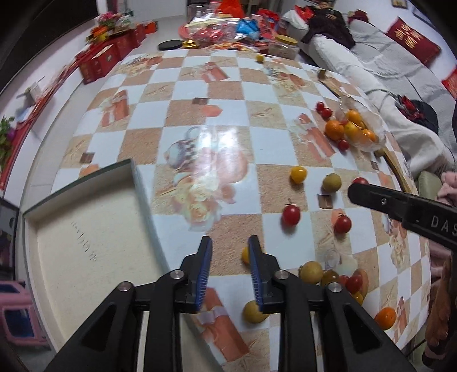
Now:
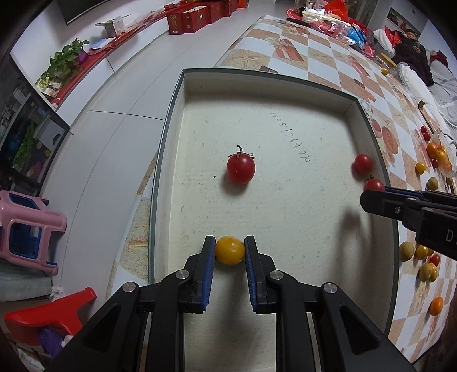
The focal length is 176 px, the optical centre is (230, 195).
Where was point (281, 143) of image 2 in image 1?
[83, 246]
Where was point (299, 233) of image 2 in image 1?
hidden
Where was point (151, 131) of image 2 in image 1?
hidden
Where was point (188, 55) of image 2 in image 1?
hidden
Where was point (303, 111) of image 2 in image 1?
[101, 200]
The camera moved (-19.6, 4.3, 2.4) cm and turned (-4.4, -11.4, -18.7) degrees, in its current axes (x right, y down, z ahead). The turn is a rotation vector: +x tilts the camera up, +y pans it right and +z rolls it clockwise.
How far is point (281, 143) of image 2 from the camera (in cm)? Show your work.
Same point in image 1: (83, 246)
Lens distortion: too large to triangulate
Estimated depth ≈ 15.7 cm
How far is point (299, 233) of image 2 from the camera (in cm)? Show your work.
Same point in image 1: hidden, so can't triangulate
Estimated depth ≈ 13.5 cm
